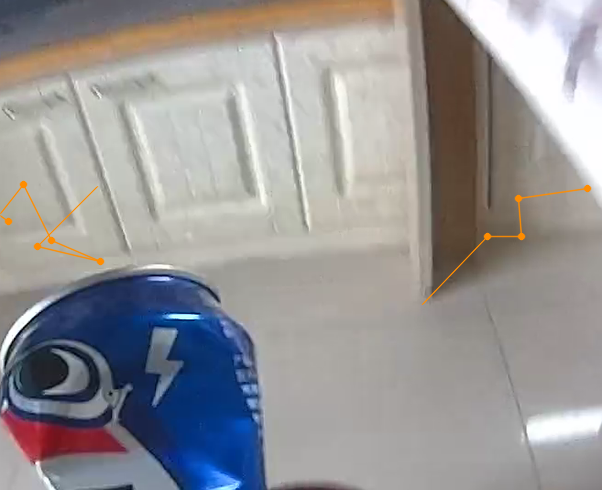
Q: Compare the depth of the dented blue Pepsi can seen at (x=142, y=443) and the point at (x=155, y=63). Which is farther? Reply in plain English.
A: Checking the dented blue Pepsi can seen at (x=142, y=443) against the point at (x=155, y=63), the farther from the camera turns out to be the point at (x=155, y=63).
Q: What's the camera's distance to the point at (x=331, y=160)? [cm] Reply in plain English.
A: The point at (x=331, y=160) is at a depth of 118.3 centimeters.
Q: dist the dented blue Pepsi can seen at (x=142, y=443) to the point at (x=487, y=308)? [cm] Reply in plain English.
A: distance from the dented blue Pepsi can seen at (x=142, y=443) to the point at (x=487, y=308) is roughly 108.5 centimeters
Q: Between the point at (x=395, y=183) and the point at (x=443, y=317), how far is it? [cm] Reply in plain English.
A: distance from the point at (x=443, y=317) to the point at (x=395, y=183) is roughly 25.3 centimeters
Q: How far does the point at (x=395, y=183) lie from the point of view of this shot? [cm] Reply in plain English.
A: The point at (x=395, y=183) sits 121.0 centimeters from the camera.
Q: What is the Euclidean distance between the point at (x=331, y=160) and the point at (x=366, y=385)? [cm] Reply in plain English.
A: The segment joining the point at (x=331, y=160) and the point at (x=366, y=385) has a length of 39.6 centimeters.
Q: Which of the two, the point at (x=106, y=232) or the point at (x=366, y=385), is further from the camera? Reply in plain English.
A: Of the point at (x=106, y=232) and the point at (x=366, y=385), the more distant from the viewpoint is the point at (x=106, y=232).
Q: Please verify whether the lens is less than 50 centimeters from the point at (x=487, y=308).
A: no
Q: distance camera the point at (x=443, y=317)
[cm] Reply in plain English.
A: Looking through the camera, the point at (x=443, y=317) is about 112.4 centimeters away.
